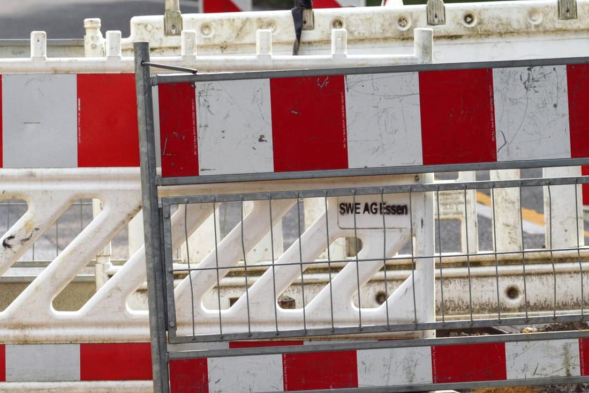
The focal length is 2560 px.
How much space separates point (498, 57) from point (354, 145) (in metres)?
2.80

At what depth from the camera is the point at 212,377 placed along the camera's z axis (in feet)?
26.8

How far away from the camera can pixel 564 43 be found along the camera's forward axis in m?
10.8

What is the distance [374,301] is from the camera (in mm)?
10329

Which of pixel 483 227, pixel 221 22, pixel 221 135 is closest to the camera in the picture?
pixel 221 135

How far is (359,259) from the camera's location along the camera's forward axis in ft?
27.6

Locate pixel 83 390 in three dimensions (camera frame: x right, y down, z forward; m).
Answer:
(-0.71, 0.65, 8.61)

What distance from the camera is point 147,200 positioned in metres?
8.06

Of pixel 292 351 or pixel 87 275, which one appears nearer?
pixel 292 351

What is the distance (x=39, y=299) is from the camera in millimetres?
8486

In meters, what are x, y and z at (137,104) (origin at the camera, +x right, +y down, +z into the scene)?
(-0.49, -0.29, 7.99)

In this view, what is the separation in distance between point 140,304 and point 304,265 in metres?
1.41

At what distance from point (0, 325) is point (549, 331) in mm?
3017

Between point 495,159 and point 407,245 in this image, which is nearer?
point 495,159

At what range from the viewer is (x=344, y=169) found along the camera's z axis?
8095mm

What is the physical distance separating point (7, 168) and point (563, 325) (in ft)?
10.8

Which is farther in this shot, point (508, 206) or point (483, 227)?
point (483, 227)

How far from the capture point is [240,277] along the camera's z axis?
9951mm

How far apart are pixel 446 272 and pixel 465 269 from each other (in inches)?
5.2

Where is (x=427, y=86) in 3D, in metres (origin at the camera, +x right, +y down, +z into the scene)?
(0.42, -0.35, 8.11)

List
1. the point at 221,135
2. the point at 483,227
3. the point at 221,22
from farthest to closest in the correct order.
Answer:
the point at 483,227, the point at 221,22, the point at 221,135

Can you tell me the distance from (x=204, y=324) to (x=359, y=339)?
2.42 feet

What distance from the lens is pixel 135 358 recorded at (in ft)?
28.2
